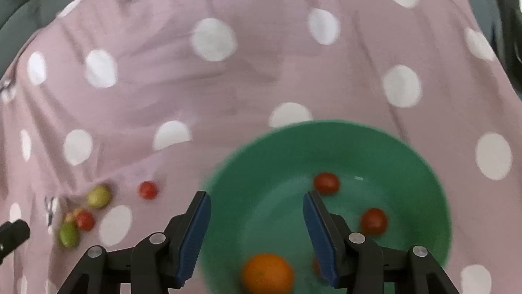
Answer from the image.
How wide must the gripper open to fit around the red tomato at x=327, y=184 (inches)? 1.2
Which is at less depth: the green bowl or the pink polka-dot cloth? green bowl
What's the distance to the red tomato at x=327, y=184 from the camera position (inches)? 9.3
